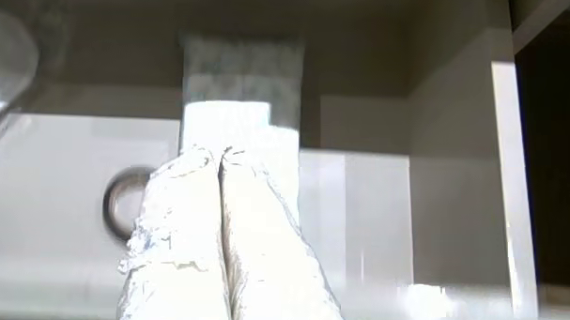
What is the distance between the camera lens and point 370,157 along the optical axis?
569 millimetres

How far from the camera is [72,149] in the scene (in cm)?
52.7

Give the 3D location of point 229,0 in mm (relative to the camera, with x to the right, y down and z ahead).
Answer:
(-53, -147, 572)

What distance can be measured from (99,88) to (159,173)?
12.0cm

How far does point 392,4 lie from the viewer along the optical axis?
59.6 cm

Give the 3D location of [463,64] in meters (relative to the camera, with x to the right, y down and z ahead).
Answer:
(0.126, -0.068, 0.479)

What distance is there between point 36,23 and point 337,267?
1.151 ft

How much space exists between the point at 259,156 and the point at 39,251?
20.6 cm

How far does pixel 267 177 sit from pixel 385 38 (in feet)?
0.643

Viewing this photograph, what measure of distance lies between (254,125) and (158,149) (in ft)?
0.297

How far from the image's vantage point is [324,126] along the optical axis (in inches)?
22.42

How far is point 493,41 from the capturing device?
0.445 m

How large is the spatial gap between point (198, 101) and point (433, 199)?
208mm

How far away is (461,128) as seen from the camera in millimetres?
477

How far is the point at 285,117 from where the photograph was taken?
530 mm

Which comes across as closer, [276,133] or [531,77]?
[276,133]

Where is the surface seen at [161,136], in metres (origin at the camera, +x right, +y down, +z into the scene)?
(-0.113, -0.022, 0.545)

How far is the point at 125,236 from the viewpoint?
51.3 centimetres

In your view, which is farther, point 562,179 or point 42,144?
point 562,179

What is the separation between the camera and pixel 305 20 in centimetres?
58.9
